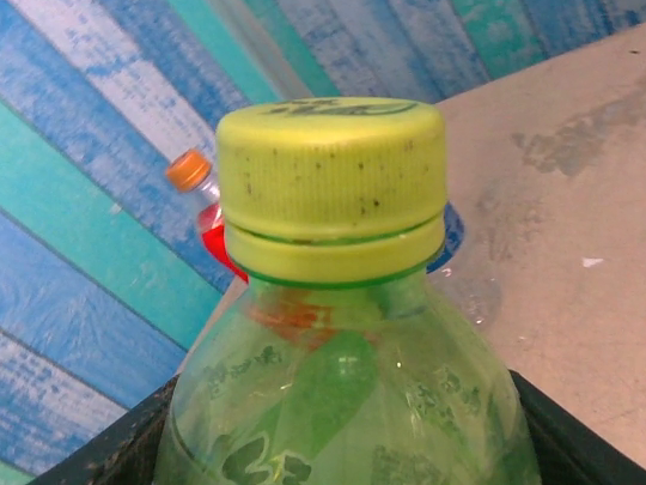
(1) Suppose the picture were reflected as in a mirror. Where would the orange cap at [187, 173] sit relative to the gripper, left or right?
Solution: right
(2) If I'm facing the camera, should I look to my right or left of the yellow-green cap at [330, 180] to find the orange cap at [187, 173]?
Solution: right
(3) Which side of the photo, bottom or top, should a crop start from so that the orange cap at [187, 173] disappears before the green bottle at [343, 398]?
Solution: top
